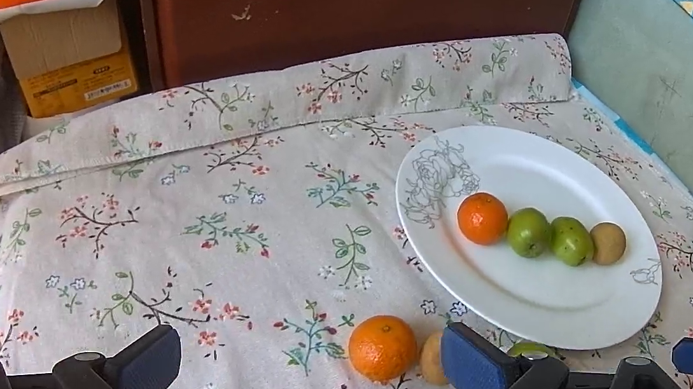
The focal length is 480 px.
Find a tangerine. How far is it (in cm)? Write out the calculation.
Location: (383, 344)
Endpoints: (351, 362), (412, 332)
Apparent size = √((412 − 351)² + (362 − 332)²) = 68 px
Actual size ≈ 3.3 cm
Distance = focal length × actual size ÷ apparent size = 480 × 3.3 ÷ 68 = 23.3 cm
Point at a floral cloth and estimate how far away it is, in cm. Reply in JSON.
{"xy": [231, 211], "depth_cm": 30.0}
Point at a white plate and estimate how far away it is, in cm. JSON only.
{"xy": [546, 300], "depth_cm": 25.9}
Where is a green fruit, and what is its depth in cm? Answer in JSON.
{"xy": [528, 232], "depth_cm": 26.8}
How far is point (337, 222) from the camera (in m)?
0.30
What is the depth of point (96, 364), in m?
0.09
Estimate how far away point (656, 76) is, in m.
0.38
